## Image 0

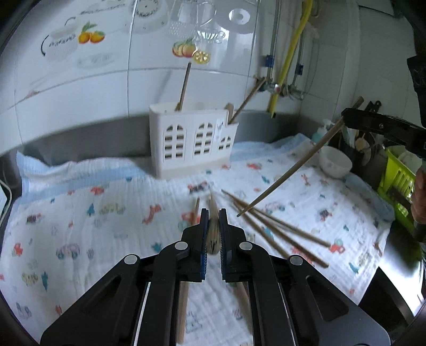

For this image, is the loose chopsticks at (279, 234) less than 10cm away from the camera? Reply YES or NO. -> NO
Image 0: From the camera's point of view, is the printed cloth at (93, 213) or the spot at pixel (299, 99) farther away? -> the spot at pixel (299, 99)
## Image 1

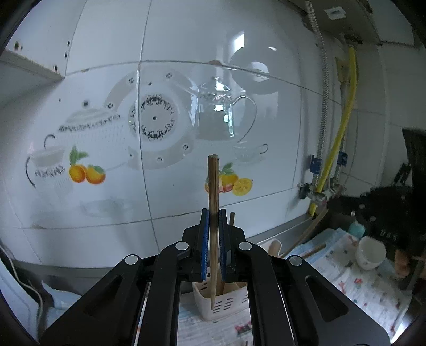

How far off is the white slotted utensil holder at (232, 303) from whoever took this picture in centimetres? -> 22.7cm
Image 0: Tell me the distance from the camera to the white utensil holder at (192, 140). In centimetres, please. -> 31.0cm
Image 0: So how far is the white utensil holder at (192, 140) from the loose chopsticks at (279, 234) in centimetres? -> 23.3cm
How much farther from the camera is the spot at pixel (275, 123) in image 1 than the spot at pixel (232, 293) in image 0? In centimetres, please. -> 13.6cm
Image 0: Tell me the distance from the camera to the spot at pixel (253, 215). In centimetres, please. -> 27.7cm
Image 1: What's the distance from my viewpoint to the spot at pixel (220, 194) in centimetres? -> 29.6cm
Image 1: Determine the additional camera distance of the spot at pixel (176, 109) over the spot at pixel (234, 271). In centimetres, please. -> 15.4cm
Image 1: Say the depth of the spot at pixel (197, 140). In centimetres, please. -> 24.8cm
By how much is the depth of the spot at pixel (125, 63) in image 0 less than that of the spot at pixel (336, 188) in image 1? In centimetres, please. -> 14.7cm
